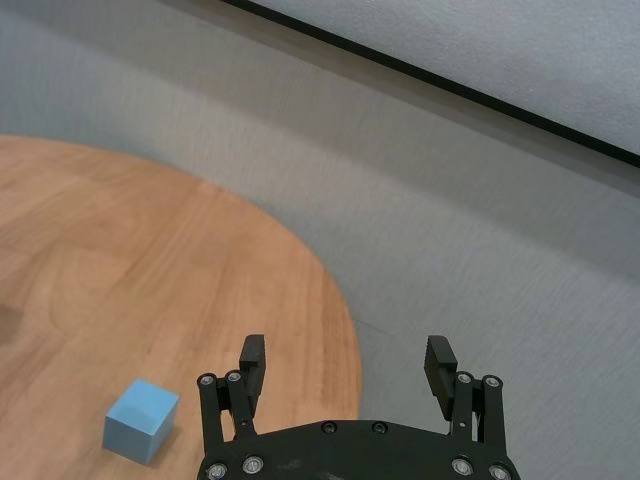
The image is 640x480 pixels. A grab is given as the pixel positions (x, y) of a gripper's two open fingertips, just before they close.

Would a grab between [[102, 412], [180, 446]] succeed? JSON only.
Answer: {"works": true}

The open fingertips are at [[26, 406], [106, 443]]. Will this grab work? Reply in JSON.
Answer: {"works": false, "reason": "finger_hits_object"}

